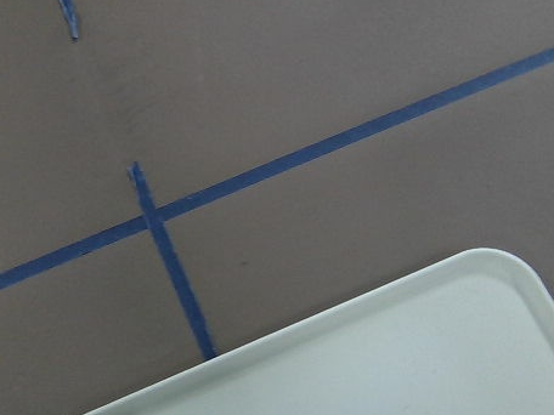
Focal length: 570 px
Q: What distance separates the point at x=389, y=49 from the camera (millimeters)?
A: 397
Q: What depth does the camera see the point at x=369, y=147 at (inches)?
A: 14.6
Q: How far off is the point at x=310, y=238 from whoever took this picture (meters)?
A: 0.350
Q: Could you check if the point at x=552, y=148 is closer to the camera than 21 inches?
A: yes
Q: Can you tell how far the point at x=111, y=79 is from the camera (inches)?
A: 15.3
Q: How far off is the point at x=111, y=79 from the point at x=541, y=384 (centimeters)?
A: 33.0
